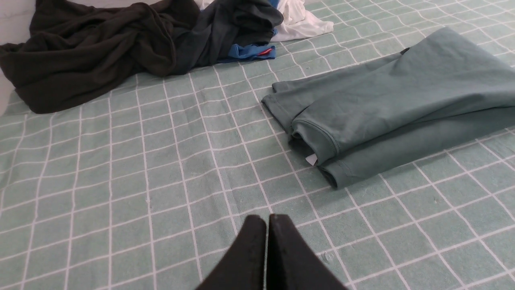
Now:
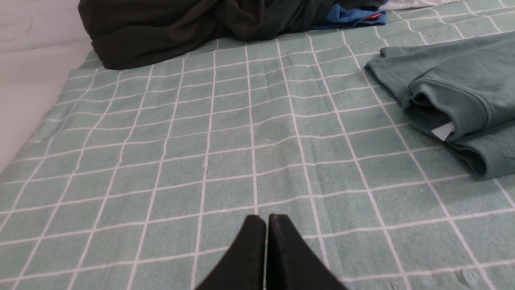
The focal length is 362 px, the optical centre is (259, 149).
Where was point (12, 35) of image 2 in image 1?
out of view
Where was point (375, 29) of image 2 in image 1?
[267, 63]
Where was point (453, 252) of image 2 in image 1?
[320, 242]
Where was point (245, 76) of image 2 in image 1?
[167, 113]
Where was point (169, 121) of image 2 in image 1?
[109, 163]
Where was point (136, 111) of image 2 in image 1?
[75, 155]
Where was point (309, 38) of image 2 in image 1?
[216, 73]
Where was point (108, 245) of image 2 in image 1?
[83, 277]
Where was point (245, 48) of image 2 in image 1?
[163, 86]
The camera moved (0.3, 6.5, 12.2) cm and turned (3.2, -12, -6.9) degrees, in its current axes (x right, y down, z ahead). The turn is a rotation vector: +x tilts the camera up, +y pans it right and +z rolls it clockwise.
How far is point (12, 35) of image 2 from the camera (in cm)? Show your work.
Same point in image 1: out of view, so can't triangulate
Estimated depth ~ 76.4 cm
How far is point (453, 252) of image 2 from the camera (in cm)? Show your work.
Same point in image 1: (320, 242)
Lens distortion: small
Corrected for the turn = (320, 242) rotated by (-3.2, 12, 6.9) degrees = (390, 282)
Parallax in x = 390 - 453 = -63 px
Pixels from centre = 390 - 259 = 131 px
Depth = (focal length * move right - pixels from centre * move ahead) / parallax = (362 * 0.3 - 131 * 12.2) / (-63) = (108.6 - 1598.2) / (-63) = -1489.6 / (-63) = 23.6 cm
